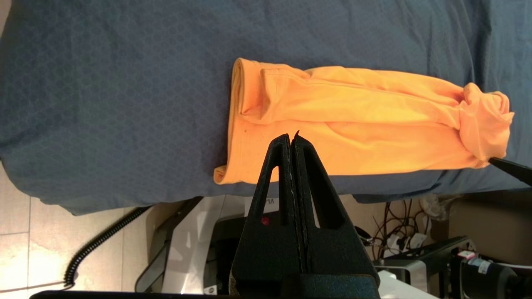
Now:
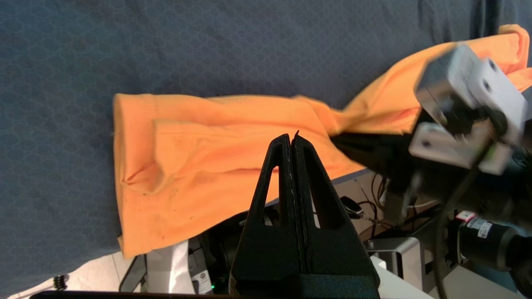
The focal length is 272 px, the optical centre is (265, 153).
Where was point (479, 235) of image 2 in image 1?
[480, 271]
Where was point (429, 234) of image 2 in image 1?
[433, 264]
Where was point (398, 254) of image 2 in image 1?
[406, 271]
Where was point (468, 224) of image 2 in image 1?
[469, 262]
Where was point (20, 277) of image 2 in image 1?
[148, 177]
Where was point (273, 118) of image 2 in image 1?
[333, 105]
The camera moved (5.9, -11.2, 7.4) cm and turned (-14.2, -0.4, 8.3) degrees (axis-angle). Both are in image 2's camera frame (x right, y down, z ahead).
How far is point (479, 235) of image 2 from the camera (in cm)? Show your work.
In image 1: (480, 271)
Lens distortion: small
With the camera's turn undone = (480, 271) rotated by (14.2, 0.4, -8.3) degrees = (480, 168)
Parallax in y = 168 - 235 = -67 px
Pixels from centre = 168 - 153 = 15 px
Depth = (focal length * move down - pixels from centre * move ahead) / parallax = (272 * (-11.2) - 15 * 7.4) / (-67) = (-3046.4 - 111) / (-67) = -3157.4 / (-67) = 47.1 cm
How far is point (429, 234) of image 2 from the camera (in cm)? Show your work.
In image 1: (433, 264)
Lens distortion: small
With the camera's turn undone = (433, 264) rotated by (14.2, 0.4, -8.3) degrees = (435, 168)
Parallax in y = 168 - 234 = -66 px
Pixels from centre = 168 - 153 = 15 px
Depth = (focal length * move down - pixels from centre * move ahead) / parallax = (272 * (-11.2) - 15 * 7.4) / (-66) = (-3046.4 - 111) / (-66) = -3157.4 / (-66) = 47.8 cm
